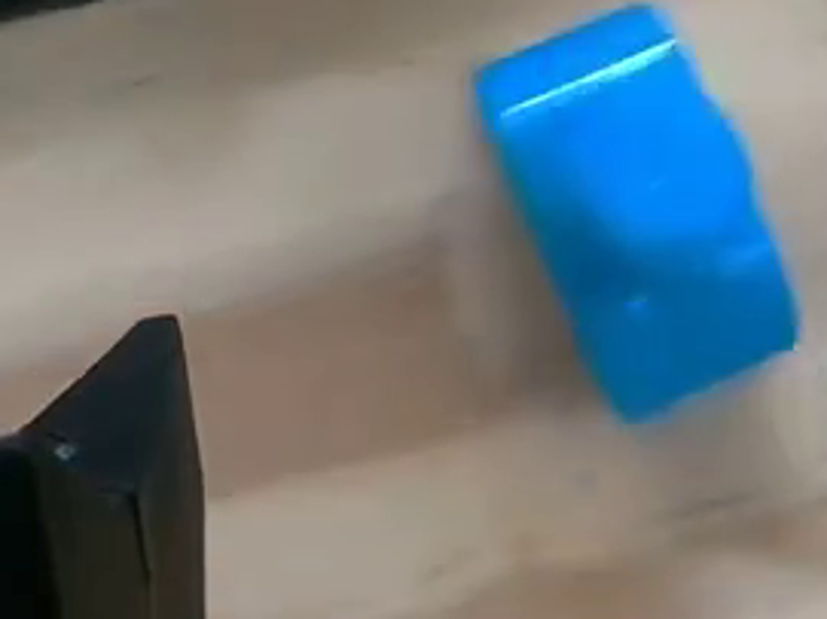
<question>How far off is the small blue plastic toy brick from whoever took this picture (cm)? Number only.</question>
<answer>13.7</answer>
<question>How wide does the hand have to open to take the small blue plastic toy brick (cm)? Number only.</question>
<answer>3.2</answer>
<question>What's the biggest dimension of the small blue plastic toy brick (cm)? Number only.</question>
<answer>5.9</answer>
